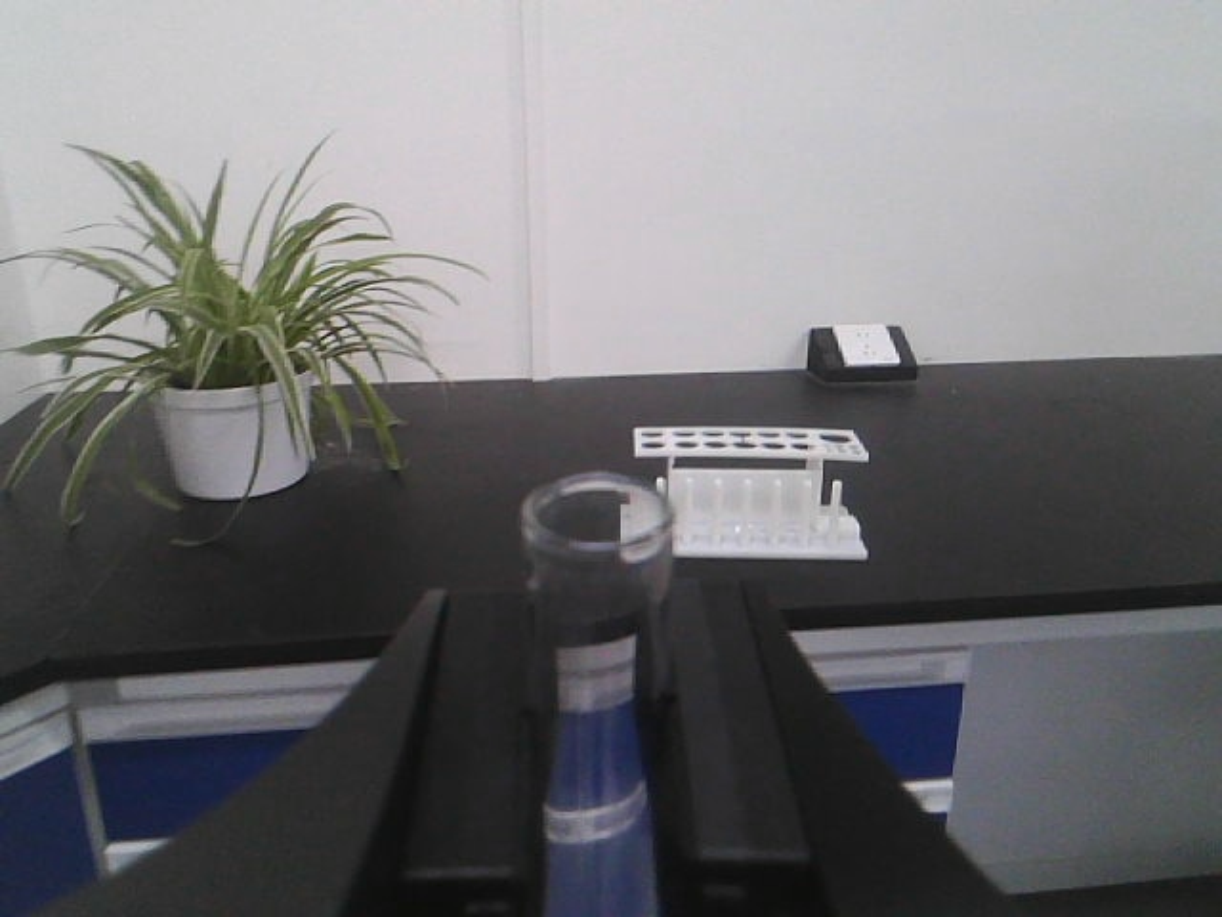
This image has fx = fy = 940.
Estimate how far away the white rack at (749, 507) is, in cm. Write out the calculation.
Real size ≈ 12.6 cm
Edges: (749, 556), (751, 428)
Size in the image = √((751 − 749)² + (556 − 428)²) = 128 px
Depth = focal length × real size / size in the image = 940 × 12.6 / 128 = 92.5 cm
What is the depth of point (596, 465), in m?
1.108
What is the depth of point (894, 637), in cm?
82.5
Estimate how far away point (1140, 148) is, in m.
1.477
